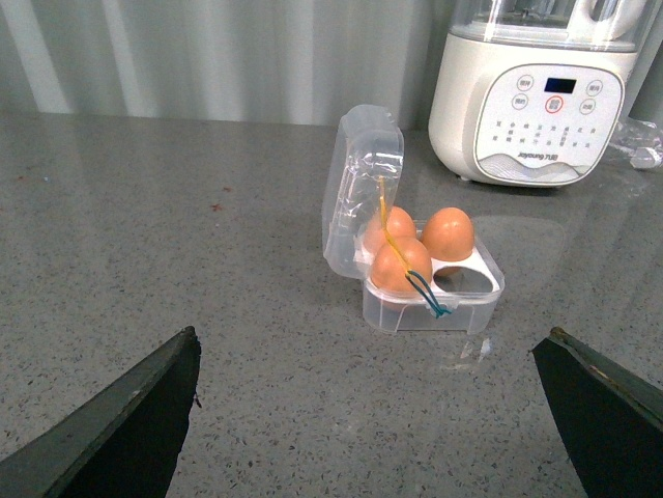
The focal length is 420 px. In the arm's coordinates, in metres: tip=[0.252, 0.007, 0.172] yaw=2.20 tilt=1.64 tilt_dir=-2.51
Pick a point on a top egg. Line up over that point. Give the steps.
Top egg: pixel (448, 236)
Spot straight below the gripper: below the picture
Offset right in the picture ~ 0.082 m
Offset up in the picture ~ 0.203 m
Picture right, in the arm's axes = (cos(yaw), sin(yaw)) = (cos(2.20), sin(2.20)) = (-0.589, 0.808)
Picture up, in the arm's axes = (-sin(yaw), cos(yaw)) = (-0.808, -0.589)
Move = offset right * picture right + offset up * picture up = 0.082 * (-0.589, 0.808) + 0.203 * (-0.808, -0.589) = (-0.212, -0.053) m
New position = tip + move = (0.252, 0.007) + (-0.212, -0.053) = (0.040, -0.046) m
Distance to move = sqrt((-0.212)**2 + (-0.053)**2) = 0.219 m
Lined up before the move (within 0.02 m)? 0.219 >= 0.02, so no
